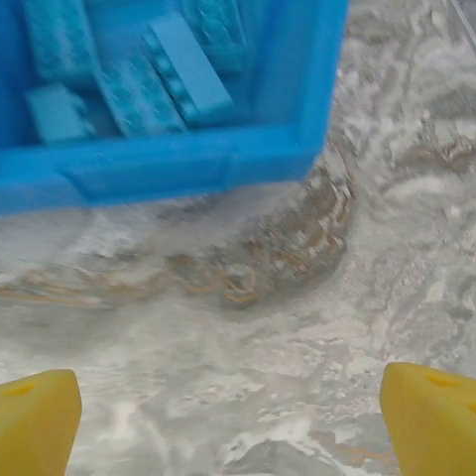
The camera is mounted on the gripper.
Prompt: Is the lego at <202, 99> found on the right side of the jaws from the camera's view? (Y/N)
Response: N

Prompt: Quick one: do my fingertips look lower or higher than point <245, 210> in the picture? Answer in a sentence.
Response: The fingertips are lower in the picture.

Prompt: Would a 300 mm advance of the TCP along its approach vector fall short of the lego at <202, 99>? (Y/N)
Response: N

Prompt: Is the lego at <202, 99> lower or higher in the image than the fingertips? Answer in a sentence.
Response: In the image, the lego at <202, 99> appears higher than the fingertips.

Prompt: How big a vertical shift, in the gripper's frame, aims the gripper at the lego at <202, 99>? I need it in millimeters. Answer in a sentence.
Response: Shift 52 mm up to line up.

